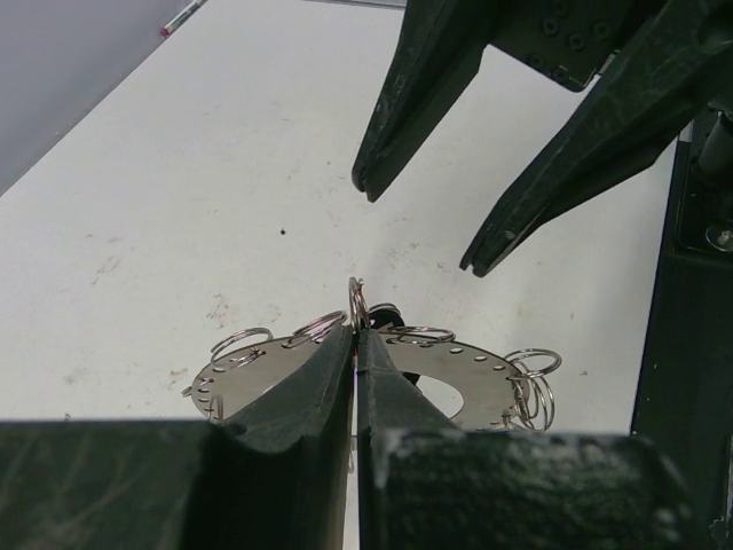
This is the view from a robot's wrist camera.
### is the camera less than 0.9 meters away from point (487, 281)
yes

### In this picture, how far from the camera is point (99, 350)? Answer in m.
0.450 meters

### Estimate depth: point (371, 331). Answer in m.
0.138 meters

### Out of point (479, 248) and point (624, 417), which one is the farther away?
point (624, 417)

